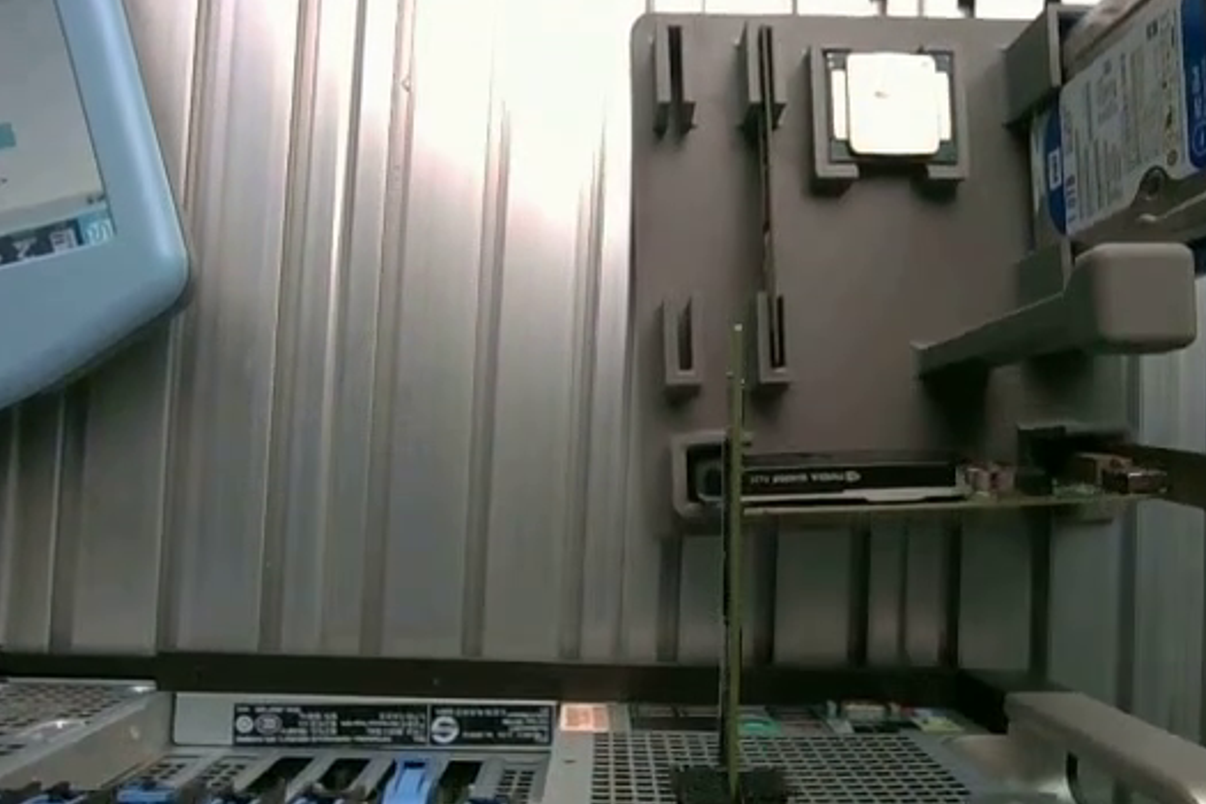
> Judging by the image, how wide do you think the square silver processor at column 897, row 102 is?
about 4.9 cm
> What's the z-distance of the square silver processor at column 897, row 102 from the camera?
about 36.7 cm
